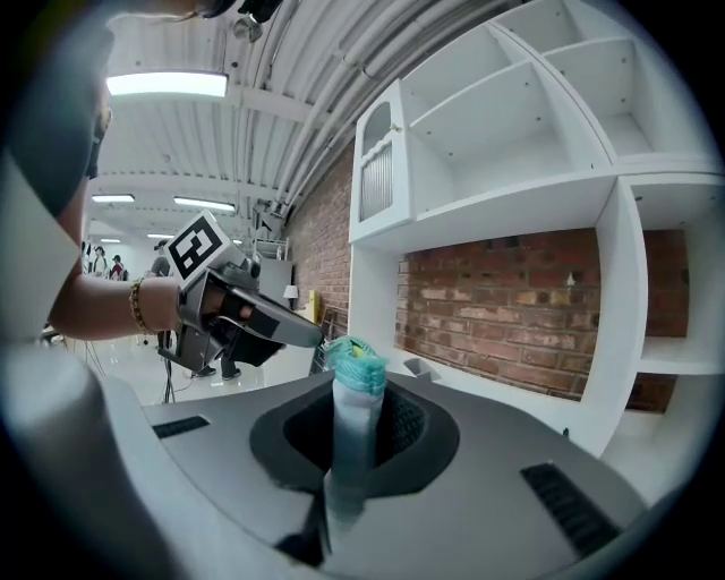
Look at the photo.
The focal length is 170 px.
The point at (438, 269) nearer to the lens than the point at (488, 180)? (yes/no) No.
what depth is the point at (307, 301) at Roughly 2.07 m.
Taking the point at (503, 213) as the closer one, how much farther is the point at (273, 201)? Roughly 2.66 m.
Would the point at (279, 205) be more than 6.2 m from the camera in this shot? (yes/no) No.
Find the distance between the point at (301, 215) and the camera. Roughly 2.72 m.
